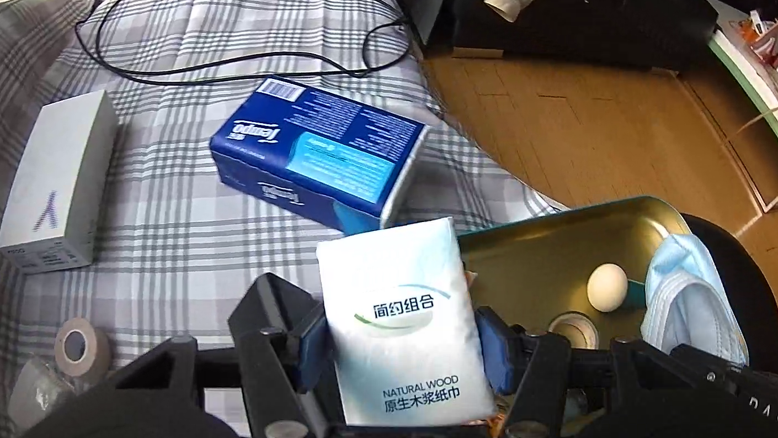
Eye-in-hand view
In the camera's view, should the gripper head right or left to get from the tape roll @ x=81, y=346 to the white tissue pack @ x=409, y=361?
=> right
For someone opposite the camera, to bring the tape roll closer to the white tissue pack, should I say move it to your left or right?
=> left
